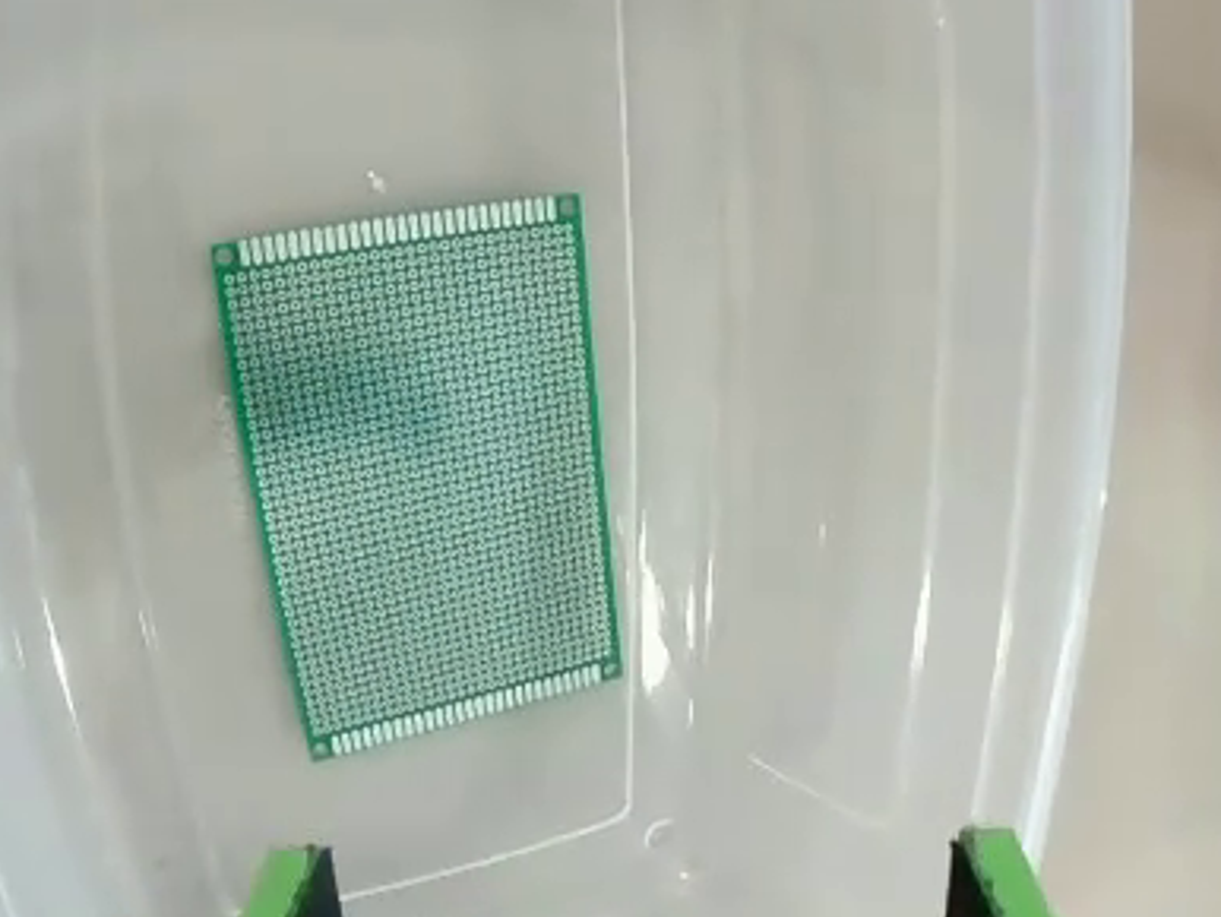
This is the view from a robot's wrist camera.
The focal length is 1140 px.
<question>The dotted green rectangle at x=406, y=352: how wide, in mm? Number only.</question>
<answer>79</answer>
